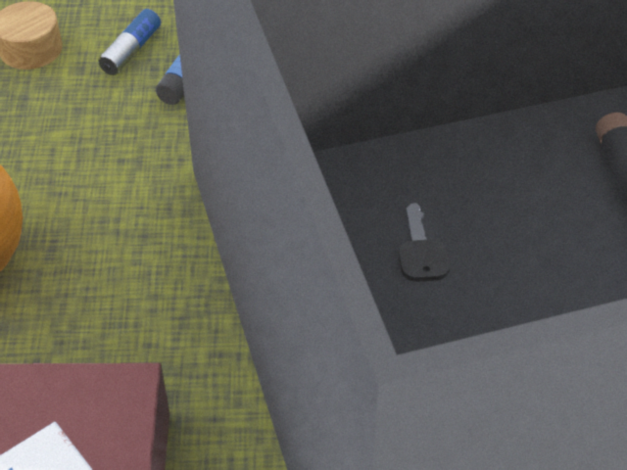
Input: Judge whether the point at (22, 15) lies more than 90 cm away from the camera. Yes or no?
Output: No
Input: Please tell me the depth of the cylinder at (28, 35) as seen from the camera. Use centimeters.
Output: 69.9 cm
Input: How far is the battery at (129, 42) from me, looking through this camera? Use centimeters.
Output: 71.0 cm
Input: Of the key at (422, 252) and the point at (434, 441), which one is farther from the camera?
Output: The key at (422, 252)
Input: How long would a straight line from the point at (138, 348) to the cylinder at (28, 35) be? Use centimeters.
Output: 22.6 cm
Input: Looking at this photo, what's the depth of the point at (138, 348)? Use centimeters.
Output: 57.9 cm
